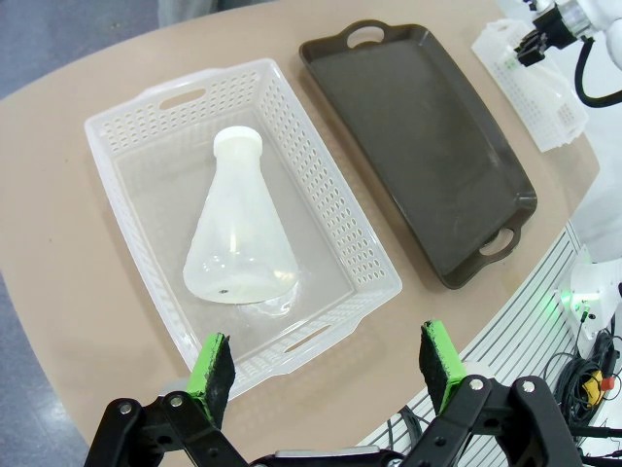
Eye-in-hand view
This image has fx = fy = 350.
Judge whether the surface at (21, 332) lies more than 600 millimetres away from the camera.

Yes.

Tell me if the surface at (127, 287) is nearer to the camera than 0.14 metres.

No.

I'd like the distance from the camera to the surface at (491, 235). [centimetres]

Roughly 49.4 centimetres from the viewpoint.

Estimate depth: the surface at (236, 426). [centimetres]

About 33.2 centimetres.

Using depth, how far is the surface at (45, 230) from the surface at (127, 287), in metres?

Somewhere around 0.120 metres.

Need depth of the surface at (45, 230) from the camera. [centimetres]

It's roughly 30.9 centimetres from the lens.

